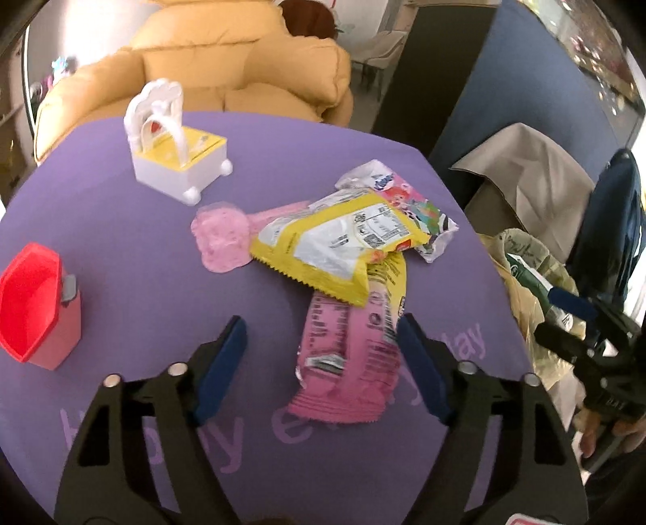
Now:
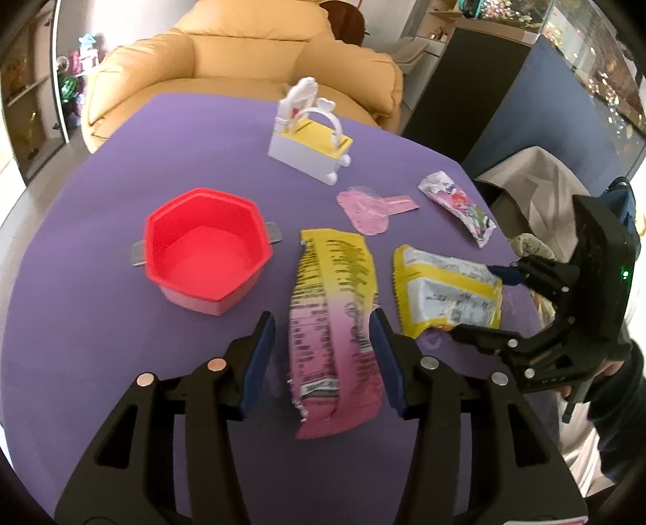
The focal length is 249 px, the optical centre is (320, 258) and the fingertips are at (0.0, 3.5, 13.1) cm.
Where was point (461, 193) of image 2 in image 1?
[403, 187]
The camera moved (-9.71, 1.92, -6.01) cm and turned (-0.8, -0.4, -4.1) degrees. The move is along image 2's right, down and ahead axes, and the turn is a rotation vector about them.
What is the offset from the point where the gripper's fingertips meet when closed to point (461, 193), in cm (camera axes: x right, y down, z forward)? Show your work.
In image 1: (403, 187)
Lens distortion: too large to triangulate
Depth: about 27.4 cm
Right of the camera: about 18.0 cm
Down from the camera: about -8.3 cm
Offset = (right, down, depth) - fingertips = (18.0, -8.3, 27.4) - (0.0, 3.5, 13.1) = (18.0, -11.8, 14.3) cm
Is that point where the fingertips would close? no
